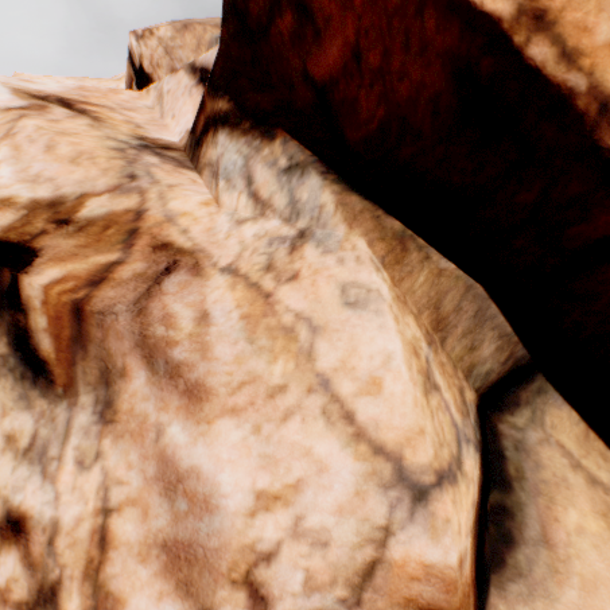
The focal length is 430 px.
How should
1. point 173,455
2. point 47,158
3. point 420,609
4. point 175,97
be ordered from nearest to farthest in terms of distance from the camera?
1. point 420,609
2. point 173,455
3. point 47,158
4. point 175,97

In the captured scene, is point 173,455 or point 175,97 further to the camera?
point 175,97

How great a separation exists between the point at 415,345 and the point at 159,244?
2545mm

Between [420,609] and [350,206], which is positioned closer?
[420,609]

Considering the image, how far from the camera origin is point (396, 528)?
2717 mm

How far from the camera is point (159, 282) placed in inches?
153

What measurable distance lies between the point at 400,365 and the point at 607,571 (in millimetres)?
2442

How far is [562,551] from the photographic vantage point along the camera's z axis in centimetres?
350

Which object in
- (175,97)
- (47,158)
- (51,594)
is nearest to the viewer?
(51,594)

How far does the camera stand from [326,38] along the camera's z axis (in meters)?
3.75

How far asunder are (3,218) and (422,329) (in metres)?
3.92

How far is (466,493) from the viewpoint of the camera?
10.0 feet

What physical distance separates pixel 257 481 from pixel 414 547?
1.13 metres

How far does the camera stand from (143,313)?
12.0 feet

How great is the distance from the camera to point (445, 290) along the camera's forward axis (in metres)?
4.11

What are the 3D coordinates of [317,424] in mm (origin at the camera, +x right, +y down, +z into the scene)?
(95, 839, 3076)

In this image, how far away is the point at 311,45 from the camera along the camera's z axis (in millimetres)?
3898

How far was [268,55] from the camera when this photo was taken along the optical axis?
14.2 ft

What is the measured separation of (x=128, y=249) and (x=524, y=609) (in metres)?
4.36

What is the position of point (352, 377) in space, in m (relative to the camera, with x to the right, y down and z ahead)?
(0.36, 0.54, 3.23)

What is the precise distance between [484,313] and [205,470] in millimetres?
2908

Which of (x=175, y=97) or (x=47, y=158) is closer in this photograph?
(x=47, y=158)

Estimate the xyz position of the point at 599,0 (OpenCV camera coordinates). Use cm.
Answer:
(210, -216, 285)
